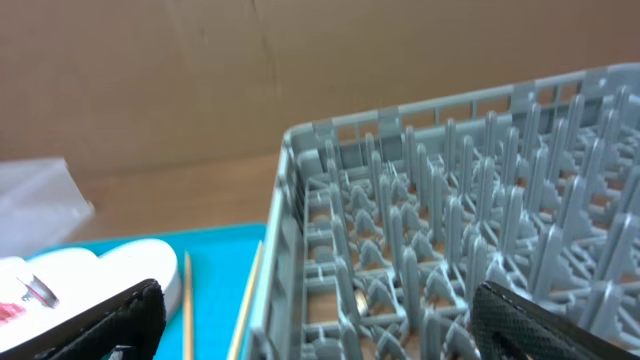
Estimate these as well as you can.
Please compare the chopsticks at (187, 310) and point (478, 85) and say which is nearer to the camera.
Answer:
The chopsticks at (187, 310).
